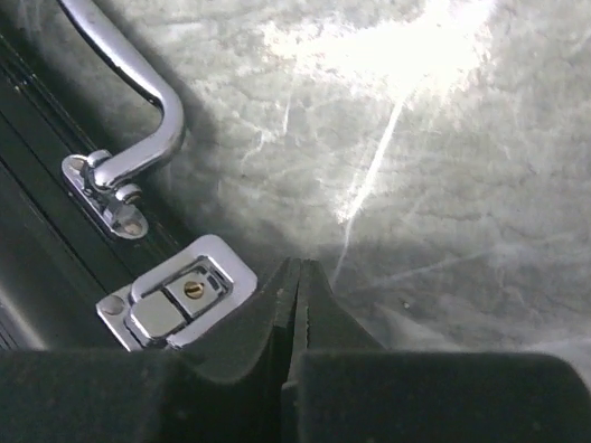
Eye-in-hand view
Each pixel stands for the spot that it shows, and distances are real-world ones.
Q: What's the spatial distance between point (465, 321) and point (113, 320)? Say it as you would aloud.
A: Ninety-seven millimetres
Q: Depth estimate for point (340, 262), please. Say it as you would aloud.
A: One hundred fifty-two millimetres
Q: Calculate the distance from point (340, 262) to point (383, 222). Say it as you would aloud.
A: Twenty-one millimetres
